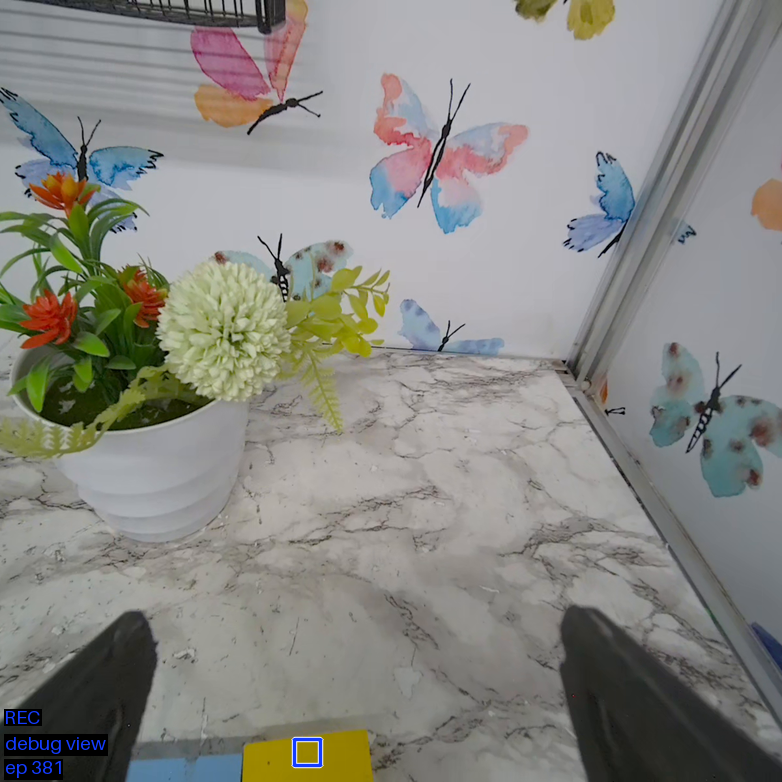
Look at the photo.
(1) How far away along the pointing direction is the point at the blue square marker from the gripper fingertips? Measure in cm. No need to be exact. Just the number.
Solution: 5
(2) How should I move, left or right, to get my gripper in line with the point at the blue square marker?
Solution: left
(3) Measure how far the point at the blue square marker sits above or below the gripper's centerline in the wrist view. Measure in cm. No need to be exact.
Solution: down 15
